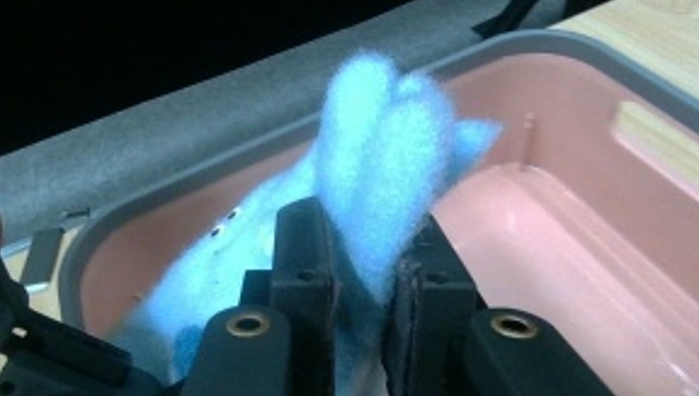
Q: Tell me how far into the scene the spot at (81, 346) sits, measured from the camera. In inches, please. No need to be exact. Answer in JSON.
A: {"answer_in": 4}
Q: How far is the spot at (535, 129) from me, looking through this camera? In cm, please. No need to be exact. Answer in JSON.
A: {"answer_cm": 31}
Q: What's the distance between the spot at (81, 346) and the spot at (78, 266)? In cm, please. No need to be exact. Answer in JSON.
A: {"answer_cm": 14}
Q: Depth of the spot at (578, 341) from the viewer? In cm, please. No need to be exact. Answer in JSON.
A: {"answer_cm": 26}
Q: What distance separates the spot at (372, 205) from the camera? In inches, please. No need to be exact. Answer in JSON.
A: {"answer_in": 4}
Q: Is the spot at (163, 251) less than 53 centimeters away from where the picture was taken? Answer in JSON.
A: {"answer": true}
